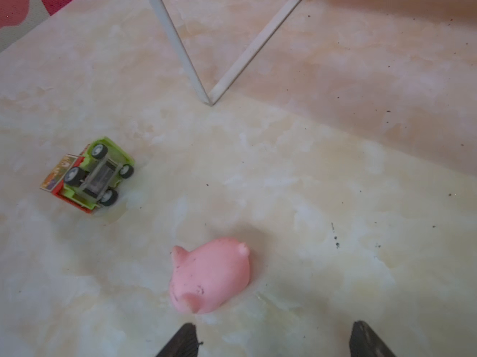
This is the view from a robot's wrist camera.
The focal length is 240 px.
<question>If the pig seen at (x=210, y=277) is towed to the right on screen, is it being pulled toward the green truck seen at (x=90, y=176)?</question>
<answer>no</answer>
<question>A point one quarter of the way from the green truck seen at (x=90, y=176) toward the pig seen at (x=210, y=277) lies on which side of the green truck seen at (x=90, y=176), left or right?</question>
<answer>right</answer>
